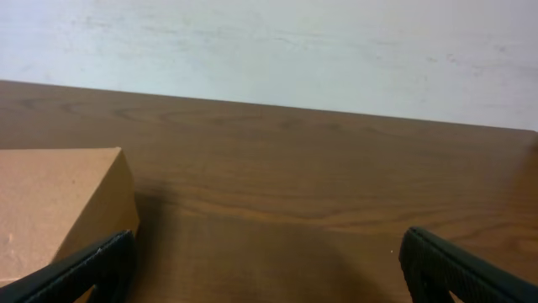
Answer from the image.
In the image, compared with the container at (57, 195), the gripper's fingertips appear lower.
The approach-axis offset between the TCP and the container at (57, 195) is 90 millimeters.
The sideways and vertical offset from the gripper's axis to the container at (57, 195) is 150 millimeters to the left and 39 millimeters down.
